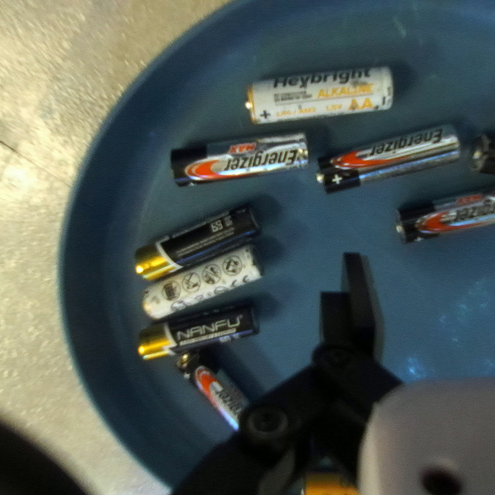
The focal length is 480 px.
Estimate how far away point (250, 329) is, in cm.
19.8
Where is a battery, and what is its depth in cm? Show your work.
Position in the image: (328, 93)
Endpoints: (246, 103), (393, 85)
Span in the image = √((393 − 246)² + (103 − 85)²) = 148 px
Real span ≈ 4.9 cm
Distance from the camera = focal length × real span ÷ span in the image = 480 × 4.9 ÷ 148 = 15.9 cm
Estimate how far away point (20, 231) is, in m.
0.198
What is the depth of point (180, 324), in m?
0.200
